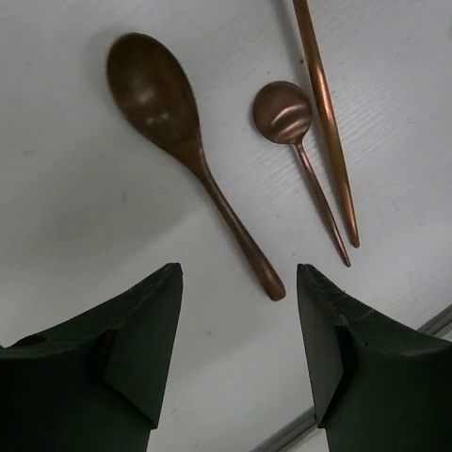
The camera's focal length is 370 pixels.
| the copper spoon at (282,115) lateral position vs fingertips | Right 2.2 centimeters |
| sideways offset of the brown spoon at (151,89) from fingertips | Left 3.6 centimeters |
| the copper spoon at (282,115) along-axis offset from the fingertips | 7.6 centimeters |
